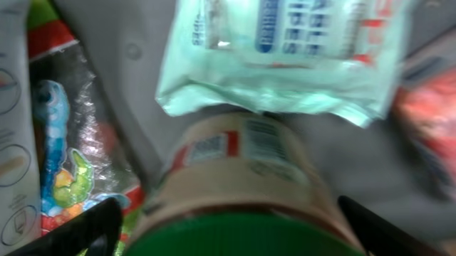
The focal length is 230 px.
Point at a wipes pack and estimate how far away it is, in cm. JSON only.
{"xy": [298, 56], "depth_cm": 6.2}
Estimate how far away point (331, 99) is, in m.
0.073
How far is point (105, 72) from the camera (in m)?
0.098
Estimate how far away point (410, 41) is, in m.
0.087
